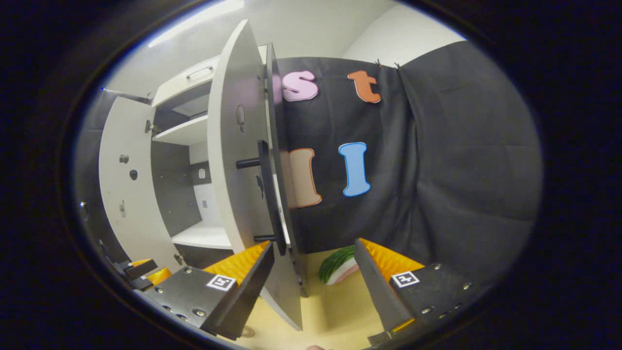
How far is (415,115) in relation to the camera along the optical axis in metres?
0.669

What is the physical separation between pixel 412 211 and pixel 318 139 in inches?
28.23

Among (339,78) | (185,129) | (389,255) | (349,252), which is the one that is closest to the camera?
(389,255)

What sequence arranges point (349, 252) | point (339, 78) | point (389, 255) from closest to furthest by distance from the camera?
point (389, 255), point (349, 252), point (339, 78)

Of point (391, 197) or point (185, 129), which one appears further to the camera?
point (391, 197)

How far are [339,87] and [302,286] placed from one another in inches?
40.94

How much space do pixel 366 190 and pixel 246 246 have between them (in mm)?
710

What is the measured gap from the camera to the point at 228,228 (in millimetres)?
123

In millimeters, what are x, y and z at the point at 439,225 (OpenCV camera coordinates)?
(705, 294, 594)

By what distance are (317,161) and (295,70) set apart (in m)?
0.603

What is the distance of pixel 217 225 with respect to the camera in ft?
1.841

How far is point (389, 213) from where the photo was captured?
2.488 feet

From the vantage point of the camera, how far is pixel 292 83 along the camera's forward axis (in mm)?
674

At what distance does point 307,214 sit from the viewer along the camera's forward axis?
75.5 cm

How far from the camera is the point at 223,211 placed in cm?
12.1

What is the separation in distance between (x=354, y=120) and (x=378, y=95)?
253mm

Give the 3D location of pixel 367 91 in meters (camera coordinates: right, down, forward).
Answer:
(0.309, -0.546, 0.684)

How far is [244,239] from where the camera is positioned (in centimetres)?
13.1

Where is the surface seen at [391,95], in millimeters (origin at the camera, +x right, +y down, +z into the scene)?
(465, -545, 684)

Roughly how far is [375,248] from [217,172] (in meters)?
0.160

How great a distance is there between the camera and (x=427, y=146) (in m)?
0.646

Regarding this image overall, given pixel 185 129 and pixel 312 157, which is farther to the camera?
pixel 312 157

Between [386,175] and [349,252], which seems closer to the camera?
[349,252]
